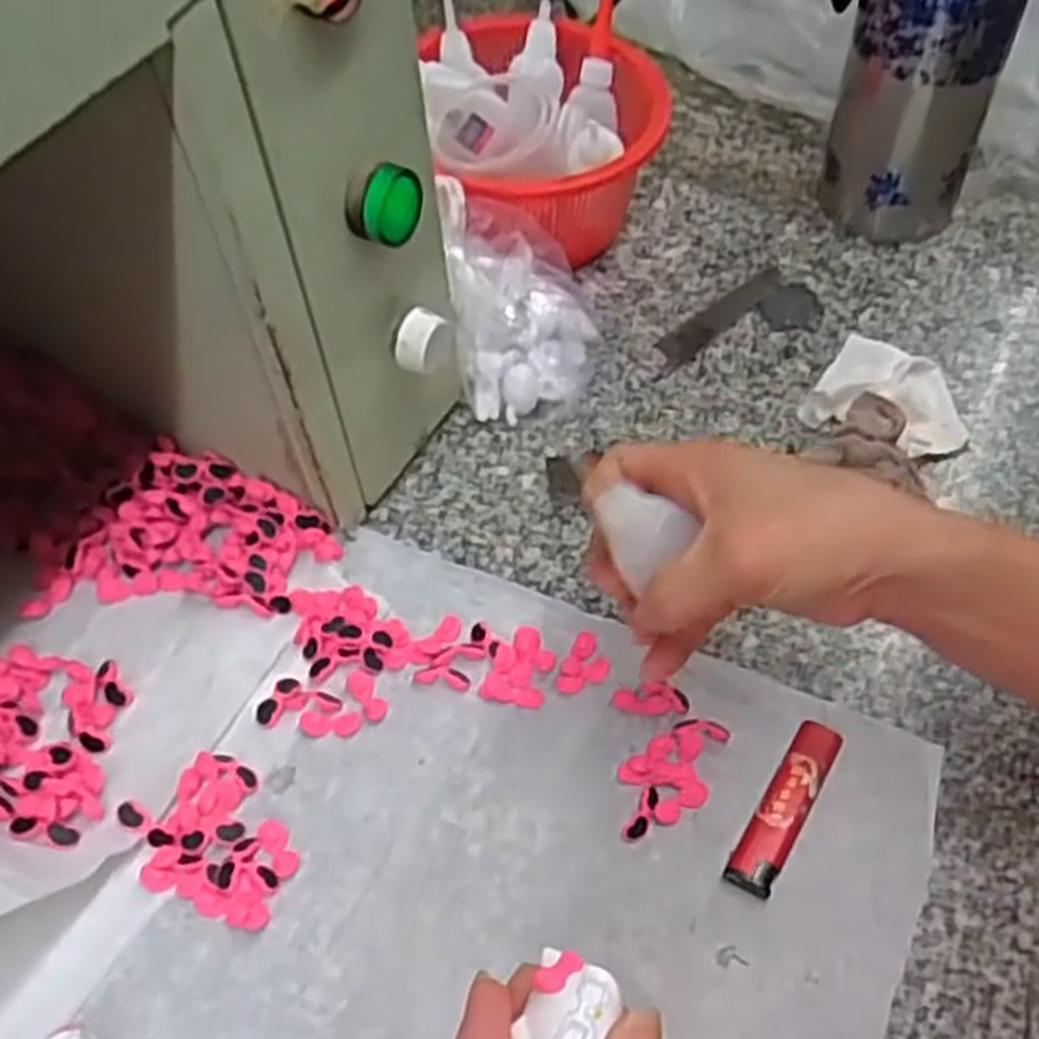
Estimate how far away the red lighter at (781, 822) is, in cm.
41.1
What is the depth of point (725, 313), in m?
0.55
